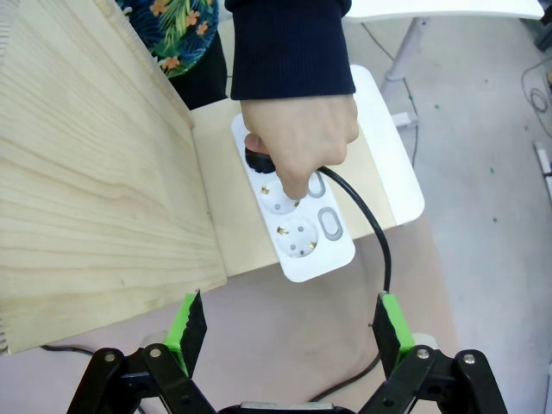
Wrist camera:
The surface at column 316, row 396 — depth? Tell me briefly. 13.5in, roughly.
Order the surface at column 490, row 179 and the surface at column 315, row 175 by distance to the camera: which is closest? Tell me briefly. Should be the surface at column 315, row 175.
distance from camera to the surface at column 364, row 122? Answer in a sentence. The surface at column 364, row 122 sits about 13.3in away.
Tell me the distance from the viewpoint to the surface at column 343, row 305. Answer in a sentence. I'd say 14.1in.
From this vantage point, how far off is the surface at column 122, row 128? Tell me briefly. Estimated at 6.3in.
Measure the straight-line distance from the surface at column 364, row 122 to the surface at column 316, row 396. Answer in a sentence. It's about 13.2in.
